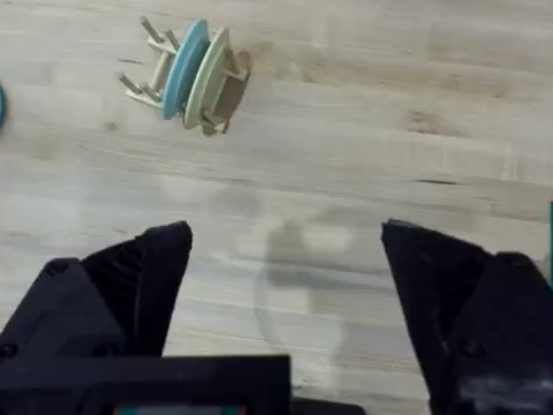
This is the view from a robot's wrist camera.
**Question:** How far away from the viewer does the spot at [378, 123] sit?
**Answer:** 513 mm

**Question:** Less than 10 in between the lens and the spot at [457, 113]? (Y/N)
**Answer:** N

